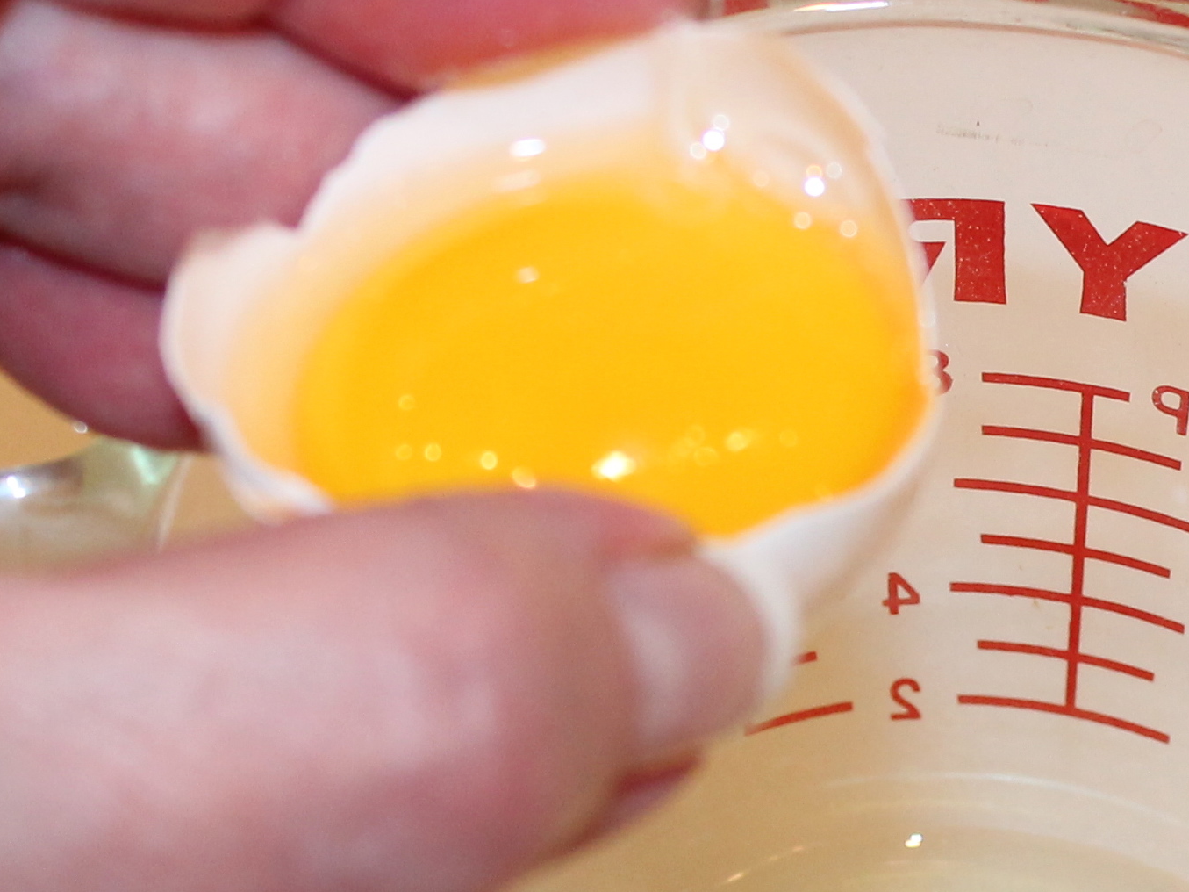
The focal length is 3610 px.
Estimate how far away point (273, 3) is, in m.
0.23
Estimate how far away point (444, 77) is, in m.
0.23
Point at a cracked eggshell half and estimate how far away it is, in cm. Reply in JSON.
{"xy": [509, 147], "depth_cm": 22.4}
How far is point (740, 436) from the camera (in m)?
0.21
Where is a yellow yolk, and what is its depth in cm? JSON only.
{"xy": [624, 348], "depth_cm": 21.4}
